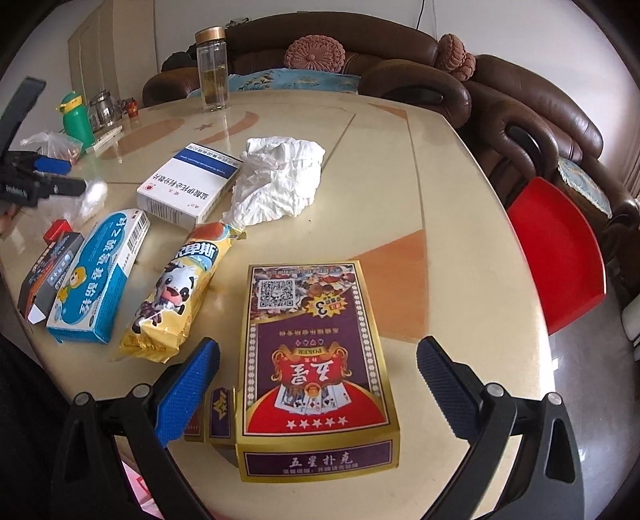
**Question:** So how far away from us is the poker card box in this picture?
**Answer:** Roughly 3.8 inches.

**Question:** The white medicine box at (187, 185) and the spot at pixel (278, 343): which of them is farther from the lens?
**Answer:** The white medicine box at (187, 185) sits farther back.

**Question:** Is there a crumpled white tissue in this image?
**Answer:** yep

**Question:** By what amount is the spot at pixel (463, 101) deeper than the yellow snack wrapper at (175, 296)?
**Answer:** The gap is 23.3 inches.

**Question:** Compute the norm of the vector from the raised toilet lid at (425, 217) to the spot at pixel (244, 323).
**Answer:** This photo doesn't show any raised toilet lid.

